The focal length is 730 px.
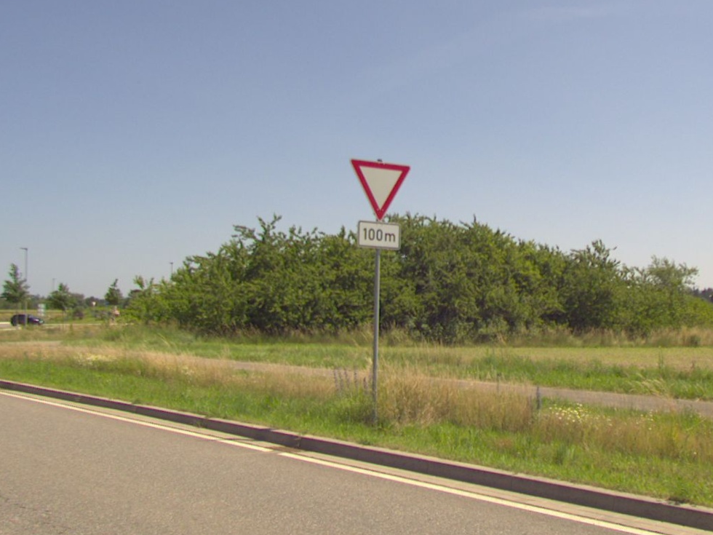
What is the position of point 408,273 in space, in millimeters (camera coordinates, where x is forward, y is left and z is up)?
(45598, -3353, -336)

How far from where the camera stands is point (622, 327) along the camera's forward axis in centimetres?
4730

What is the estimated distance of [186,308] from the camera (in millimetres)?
40572

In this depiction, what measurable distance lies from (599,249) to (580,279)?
2653 mm

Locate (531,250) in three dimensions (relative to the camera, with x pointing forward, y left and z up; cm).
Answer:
(5300, -1305, 126)

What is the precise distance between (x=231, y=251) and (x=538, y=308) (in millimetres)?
19888

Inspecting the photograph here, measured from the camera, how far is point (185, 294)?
4057cm

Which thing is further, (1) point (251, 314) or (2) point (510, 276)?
(2) point (510, 276)

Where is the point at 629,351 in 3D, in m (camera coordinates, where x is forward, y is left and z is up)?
(45.31, -17.71, -5.22)

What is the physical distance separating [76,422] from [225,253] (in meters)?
33.7

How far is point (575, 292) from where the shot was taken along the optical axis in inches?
1920

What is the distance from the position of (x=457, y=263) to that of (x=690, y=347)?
16363mm

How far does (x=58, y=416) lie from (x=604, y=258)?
149ft

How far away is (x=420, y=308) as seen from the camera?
42654mm

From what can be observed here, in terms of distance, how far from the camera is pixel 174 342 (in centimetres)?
3755

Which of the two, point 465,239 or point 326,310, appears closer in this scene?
point 326,310

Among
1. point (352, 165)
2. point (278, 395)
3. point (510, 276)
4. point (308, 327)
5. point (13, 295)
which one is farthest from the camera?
point (13, 295)

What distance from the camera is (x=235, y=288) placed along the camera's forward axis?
150 feet

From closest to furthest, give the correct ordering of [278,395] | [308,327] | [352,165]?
[352,165] < [278,395] < [308,327]

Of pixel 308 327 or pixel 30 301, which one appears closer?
pixel 308 327

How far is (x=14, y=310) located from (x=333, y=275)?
2969 centimetres

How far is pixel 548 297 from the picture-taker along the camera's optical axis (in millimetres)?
48624

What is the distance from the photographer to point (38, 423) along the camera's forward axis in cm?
1094
